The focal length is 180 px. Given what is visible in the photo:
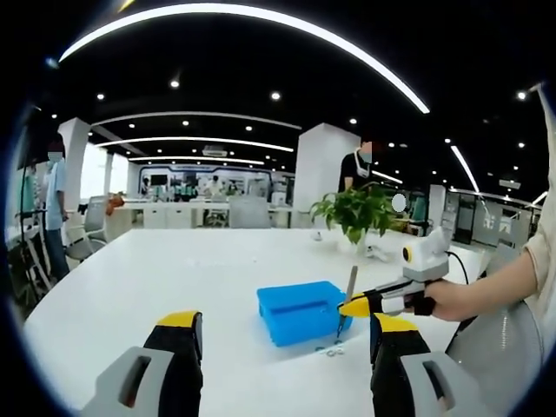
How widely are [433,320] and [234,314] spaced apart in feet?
1.475

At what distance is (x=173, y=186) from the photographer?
4.626 metres

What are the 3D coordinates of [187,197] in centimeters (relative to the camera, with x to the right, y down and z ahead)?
(-297.8, -86.0, 475.7)

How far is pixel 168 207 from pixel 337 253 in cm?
244.3

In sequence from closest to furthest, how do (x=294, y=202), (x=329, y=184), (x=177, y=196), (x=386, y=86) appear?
1. (x=386, y=86)
2. (x=329, y=184)
3. (x=294, y=202)
4. (x=177, y=196)

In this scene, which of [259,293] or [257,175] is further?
[257,175]

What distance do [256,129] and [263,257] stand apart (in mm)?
4417

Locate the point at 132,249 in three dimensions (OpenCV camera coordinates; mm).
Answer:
(-629, 92, 537)

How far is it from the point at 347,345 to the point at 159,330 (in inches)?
11.63

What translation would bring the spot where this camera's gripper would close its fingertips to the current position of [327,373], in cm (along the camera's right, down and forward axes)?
(5.3, 15.1, 8.2)

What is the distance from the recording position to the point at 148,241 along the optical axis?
665mm

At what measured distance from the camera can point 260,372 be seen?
0.195 m

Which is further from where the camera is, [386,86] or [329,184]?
[329,184]

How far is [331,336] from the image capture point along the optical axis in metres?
0.282

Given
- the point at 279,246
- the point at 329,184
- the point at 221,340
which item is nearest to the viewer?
the point at 221,340

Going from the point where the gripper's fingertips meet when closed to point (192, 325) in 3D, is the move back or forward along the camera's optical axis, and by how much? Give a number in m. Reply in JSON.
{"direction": "back", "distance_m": 0.036}

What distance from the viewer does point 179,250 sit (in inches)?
24.96

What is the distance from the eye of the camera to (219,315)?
31.1cm

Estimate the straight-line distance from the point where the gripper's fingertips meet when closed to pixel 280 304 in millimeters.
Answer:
262

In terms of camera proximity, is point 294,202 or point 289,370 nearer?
point 289,370

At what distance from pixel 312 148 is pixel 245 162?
2419 millimetres

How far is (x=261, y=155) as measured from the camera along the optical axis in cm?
505.0

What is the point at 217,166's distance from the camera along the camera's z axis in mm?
4922

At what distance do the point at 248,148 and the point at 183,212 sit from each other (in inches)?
132.96

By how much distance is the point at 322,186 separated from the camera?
325.9cm

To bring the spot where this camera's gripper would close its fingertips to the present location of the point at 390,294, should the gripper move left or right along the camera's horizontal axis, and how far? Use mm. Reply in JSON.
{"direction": "right", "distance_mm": 140}

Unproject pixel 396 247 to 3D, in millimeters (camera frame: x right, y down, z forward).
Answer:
(675, 127, 1005)
